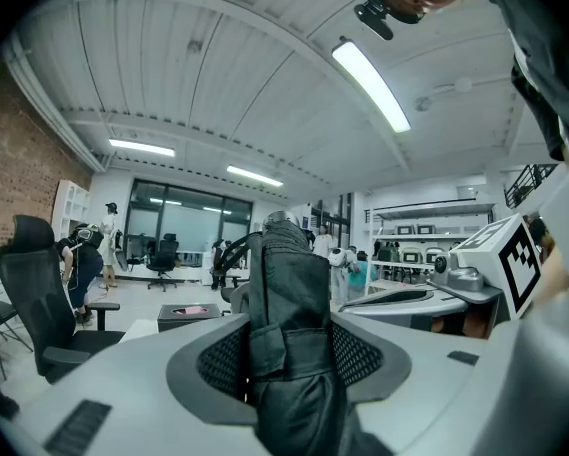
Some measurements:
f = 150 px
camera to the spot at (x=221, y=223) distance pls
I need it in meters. 4.46
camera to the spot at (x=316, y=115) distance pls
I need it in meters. 1.81
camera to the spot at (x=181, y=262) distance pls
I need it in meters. 3.66
